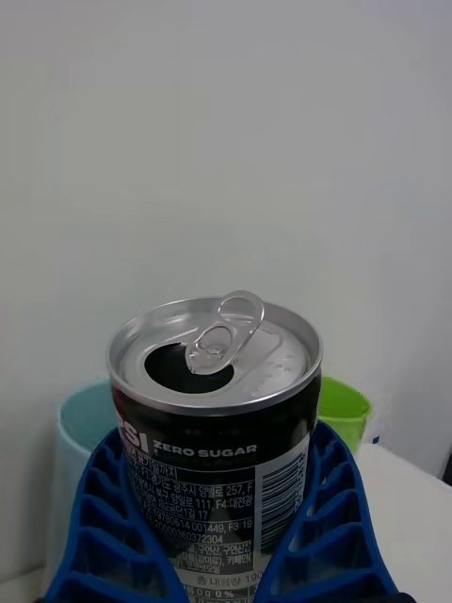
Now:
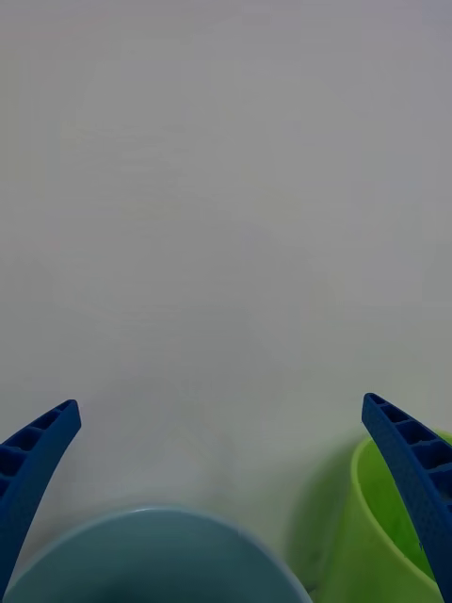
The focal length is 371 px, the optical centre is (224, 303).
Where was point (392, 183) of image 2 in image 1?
[262, 219]
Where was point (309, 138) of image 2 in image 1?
[221, 194]
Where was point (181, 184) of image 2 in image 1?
[164, 208]
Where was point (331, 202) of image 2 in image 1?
[233, 224]
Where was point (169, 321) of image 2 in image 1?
[154, 274]
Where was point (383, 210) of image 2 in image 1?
[259, 232]
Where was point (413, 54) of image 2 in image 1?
[268, 162]
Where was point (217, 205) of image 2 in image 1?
[179, 220]
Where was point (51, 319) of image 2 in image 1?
[102, 264]
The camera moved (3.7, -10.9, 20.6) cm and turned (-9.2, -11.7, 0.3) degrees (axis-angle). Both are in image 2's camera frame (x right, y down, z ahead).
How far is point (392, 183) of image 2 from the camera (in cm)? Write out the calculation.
Same point in image 1: (262, 219)
Lens distortion: small
Corrected for the turn = (262, 219) rotated by (9.2, 11.7, -0.3) degrees = (345, 147)
Shift in x = 345 - 392 = -47 px
Pixels from centre = 345 - 224 = 121 px
Depth = (focal length · move right - pixels from centre · move ahead) / shift = (371 · 3.7 - 121 · 20.6) / (-47) = (1372.7 - 2492.6) / (-47) = -1119.9 / (-47) = 23.8 cm
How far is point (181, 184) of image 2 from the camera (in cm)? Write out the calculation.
Same point in image 1: (164, 208)
Lens distortion: small
Corrected for the turn = (164, 208) rotated by (9.2, 11.7, -0.3) degrees = (239, 143)
Shift in x = 239 - 181 = 58 px
Pixels from centre = 239 - 224 = 15 px
Depth = (focal length · move right - pixels from centre · move ahead) / shift = (371 · 3.7 - 15 · 20.6) / 58 = (1372.7 - 309) / 58 = 1063.7 / 58 = 18.3 cm
